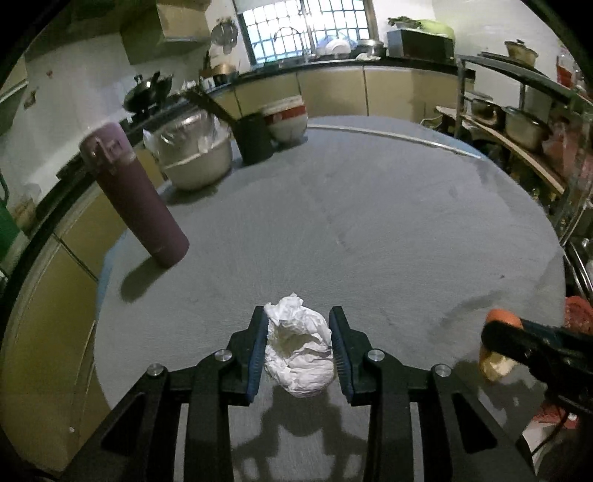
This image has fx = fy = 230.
I'd like to know the distance between the covered metal bowl at [195, 152] and the grey counter at [371, 230]. -> about 13.7 inches
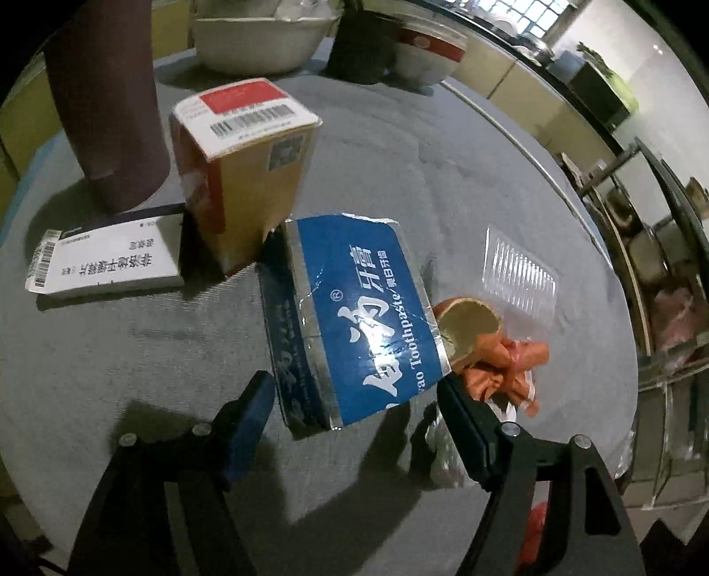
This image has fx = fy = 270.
I'd like to know the distance between pixel [216, 493] and the crumpled orange wrapper at [505, 368]. -> about 6.1 inches
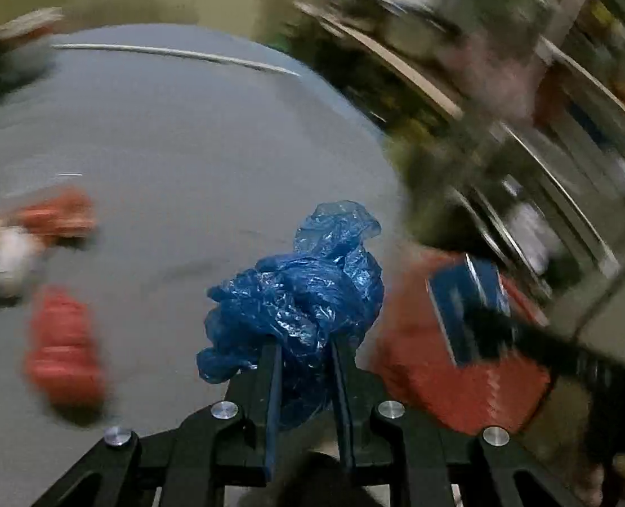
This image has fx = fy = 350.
I'd like to know the distance between pixel [456, 348] and the crumpled blue plastic bag at [302, 286]. -> about 5.1 inches
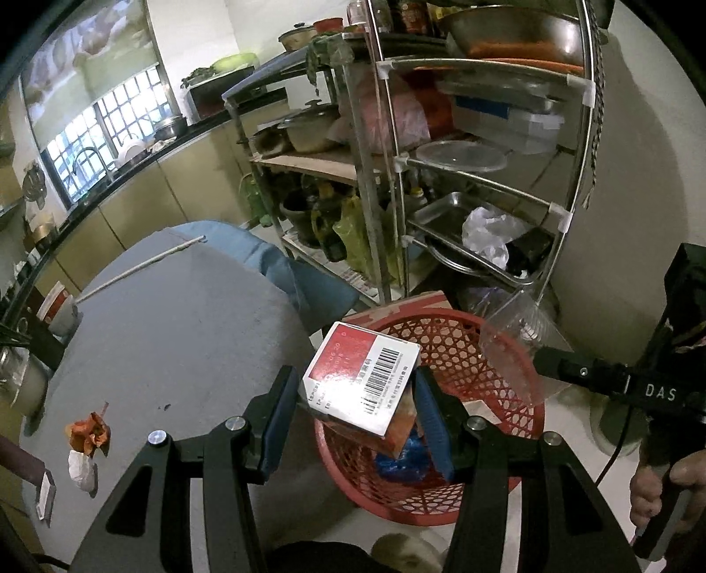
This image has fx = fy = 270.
I'd like to know the distance between the grey-clothed table at [177, 335] and the barcode at [381, 378]. -> about 12.0 inches
